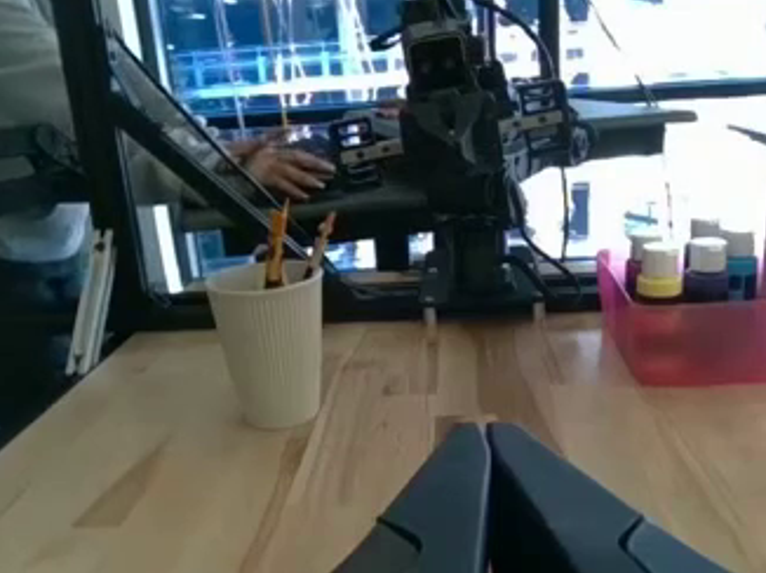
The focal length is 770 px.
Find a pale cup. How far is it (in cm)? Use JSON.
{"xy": [280, 348], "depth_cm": 52.8}
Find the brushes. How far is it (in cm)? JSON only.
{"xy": [278, 250], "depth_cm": 53.5}
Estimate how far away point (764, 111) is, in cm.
360.9
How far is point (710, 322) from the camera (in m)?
0.557
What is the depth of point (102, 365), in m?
0.698
